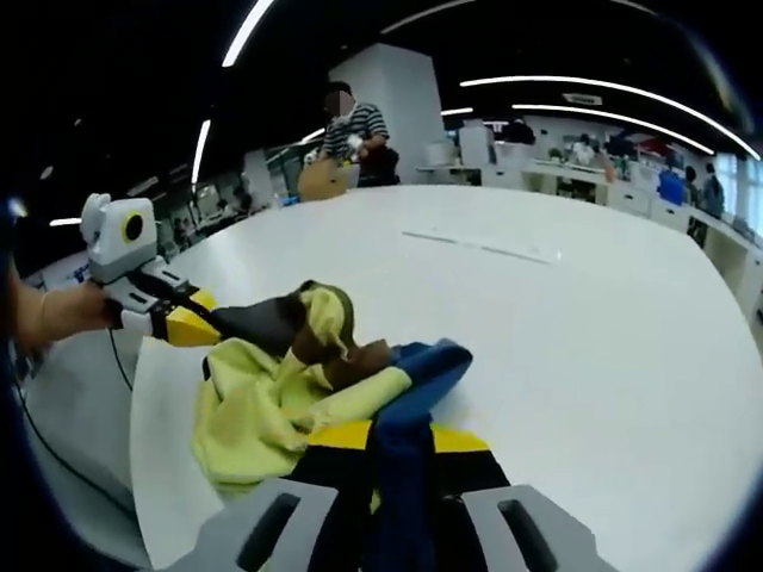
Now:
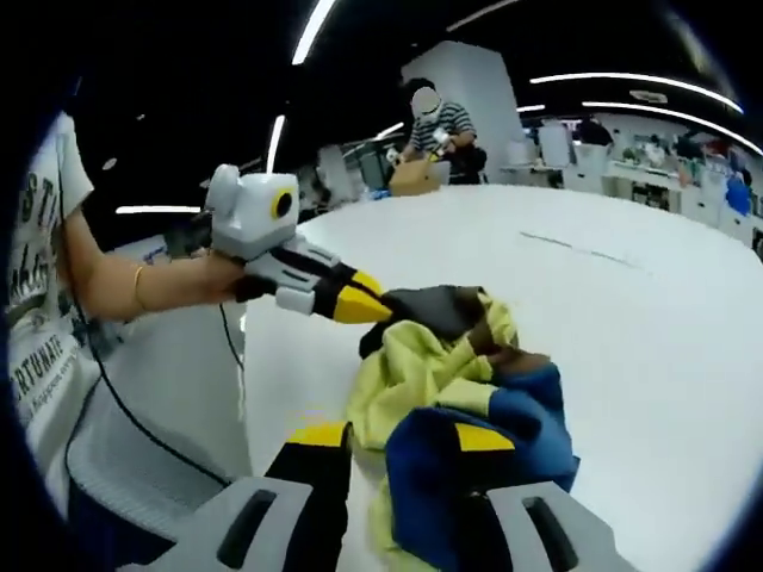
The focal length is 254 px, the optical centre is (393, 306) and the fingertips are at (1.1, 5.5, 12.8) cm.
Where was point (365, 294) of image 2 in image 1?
[195, 314]
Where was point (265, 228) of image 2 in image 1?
[119, 251]
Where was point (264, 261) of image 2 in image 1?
[118, 284]
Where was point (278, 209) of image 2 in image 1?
[127, 232]
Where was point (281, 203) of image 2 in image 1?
[131, 226]
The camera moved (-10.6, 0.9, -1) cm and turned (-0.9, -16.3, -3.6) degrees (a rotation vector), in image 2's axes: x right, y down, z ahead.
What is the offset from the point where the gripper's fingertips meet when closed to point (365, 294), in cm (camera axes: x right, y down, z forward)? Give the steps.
Match in image 1: (195, 314)
Lens distortion: too large to triangulate
Depth by eye ≈ 21.3 cm
Right of the camera = (x - centre x) * depth / focal length = (365 - 393) * 21.3 / 254 = -2.3 cm
Down from the camera = (y - centre y) * depth / focal length = (294 - 306) * 21.3 / 254 = -1.0 cm
From the fingertips = (right, down, depth) - fingertips = (-2.3, -1.0, 21.3) - (1.1, 5.5, 12.8) = (-3.4, -6.5, 8.5) cm
Between the fingers? no
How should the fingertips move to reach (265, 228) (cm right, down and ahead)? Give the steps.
Match in image 1: (119, 251)
Lens distortion: too large to triangulate
Depth by eye ≈ 18.5 cm
Right of the camera ≈ -10.7 cm
Down from the camera ≈ -6.5 cm
From the fingertips = (right, down, depth) - fingertips = (-10.7, -6.5, 18.5) - (1.1, 5.5, 12.8) = (-11.8, -12.0, 5.7) cm
Between the fingers? no
